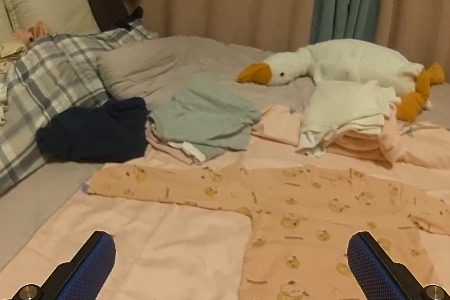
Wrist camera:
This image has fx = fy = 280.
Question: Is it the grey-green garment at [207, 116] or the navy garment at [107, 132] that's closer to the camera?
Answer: Between the grey-green garment at [207, 116] and the navy garment at [107, 132], the one closer to the camera is the navy garment.

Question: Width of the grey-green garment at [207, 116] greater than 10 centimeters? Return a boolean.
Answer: True

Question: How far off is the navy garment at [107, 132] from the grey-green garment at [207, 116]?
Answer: The Euclidean distance from the grey-green garment at [207, 116] to the navy garment at [107, 132] measures 26.7 centimeters.

